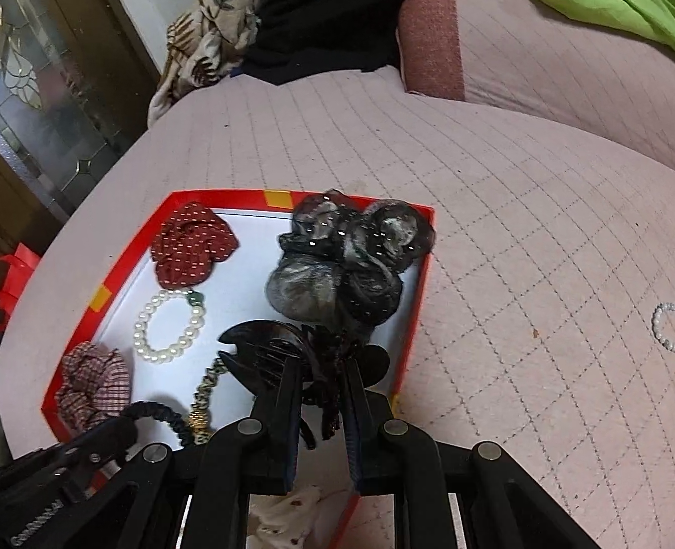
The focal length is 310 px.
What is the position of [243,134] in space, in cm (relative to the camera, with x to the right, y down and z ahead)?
(-12.6, -19.4, 38.3)

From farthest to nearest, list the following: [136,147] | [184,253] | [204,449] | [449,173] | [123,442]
[136,147], [449,173], [184,253], [123,442], [204,449]

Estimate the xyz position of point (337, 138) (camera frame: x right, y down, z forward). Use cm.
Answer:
(0.2, -15.8, 33.5)

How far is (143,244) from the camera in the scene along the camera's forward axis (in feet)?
0.87

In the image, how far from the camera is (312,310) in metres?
0.17

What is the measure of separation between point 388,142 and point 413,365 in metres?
0.24

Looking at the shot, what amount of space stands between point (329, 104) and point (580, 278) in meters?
0.37

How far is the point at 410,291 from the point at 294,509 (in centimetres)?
14.4

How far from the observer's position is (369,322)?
0.541 feet

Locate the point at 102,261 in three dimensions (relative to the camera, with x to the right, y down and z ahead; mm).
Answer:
(-291, -20, 304)

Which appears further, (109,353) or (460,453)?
(109,353)

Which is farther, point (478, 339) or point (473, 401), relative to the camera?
point (478, 339)

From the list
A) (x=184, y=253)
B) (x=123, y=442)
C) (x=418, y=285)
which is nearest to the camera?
(x=123, y=442)

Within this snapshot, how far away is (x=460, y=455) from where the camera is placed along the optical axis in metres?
0.07

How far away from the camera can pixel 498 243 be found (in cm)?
21.2

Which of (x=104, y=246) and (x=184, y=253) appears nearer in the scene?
(x=184, y=253)

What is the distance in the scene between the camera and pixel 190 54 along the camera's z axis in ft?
1.63

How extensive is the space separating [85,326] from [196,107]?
1.595ft

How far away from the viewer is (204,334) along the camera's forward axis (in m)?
0.20

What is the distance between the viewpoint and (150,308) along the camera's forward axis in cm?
22.5

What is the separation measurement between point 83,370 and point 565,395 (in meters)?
0.33

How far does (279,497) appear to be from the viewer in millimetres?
114

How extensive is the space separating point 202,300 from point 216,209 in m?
0.11
